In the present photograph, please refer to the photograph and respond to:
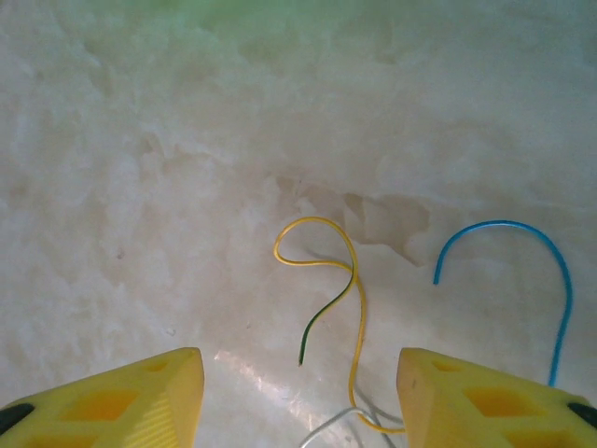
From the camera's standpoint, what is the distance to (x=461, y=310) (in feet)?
0.493

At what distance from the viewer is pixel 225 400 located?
0.604 ft

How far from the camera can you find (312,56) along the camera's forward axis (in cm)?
18.7

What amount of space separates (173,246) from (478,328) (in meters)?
0.157

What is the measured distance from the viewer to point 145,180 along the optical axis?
0.218 metres

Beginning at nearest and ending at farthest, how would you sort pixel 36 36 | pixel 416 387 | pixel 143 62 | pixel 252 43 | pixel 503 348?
1. pixel 416 387
2. pixel 503 348
3. pixel 252 43
4. pixel 143 62
5. pixel 36 36

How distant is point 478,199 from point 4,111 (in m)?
0.332

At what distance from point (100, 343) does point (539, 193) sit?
0.241m

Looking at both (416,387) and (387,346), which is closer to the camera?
(416,387)

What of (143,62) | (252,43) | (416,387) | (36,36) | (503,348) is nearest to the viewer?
(416,387)

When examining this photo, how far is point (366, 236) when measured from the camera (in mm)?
167

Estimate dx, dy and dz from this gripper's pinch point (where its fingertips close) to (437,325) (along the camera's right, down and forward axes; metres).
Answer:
(0.057, 0.005, 0.060)

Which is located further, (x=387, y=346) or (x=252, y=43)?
(x=252, y=43)

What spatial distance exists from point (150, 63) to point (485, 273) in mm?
221

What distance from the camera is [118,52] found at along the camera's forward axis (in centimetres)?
23.8

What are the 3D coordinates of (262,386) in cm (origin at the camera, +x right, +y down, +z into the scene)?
(-1.8, 7.7, 17.8)

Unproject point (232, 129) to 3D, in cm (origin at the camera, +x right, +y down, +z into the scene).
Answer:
(-3.6, -5.4, 19.9)

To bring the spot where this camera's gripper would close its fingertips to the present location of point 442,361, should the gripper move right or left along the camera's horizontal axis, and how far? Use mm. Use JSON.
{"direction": "right", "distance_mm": 32}

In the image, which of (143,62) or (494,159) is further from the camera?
(143,62)

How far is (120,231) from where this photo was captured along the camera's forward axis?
221 mm

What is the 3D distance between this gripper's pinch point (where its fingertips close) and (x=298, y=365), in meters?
0.084

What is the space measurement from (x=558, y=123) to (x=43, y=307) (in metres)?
0.301

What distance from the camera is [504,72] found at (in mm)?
153

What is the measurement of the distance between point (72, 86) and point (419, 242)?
0.821ft

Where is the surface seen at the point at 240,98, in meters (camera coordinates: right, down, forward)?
(-0.032, -0.071, 0.200)

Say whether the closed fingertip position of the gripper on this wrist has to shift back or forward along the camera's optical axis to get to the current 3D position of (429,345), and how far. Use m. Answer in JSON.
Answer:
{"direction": "forward", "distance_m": 0.060}

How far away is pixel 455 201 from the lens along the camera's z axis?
15.5 centimetres
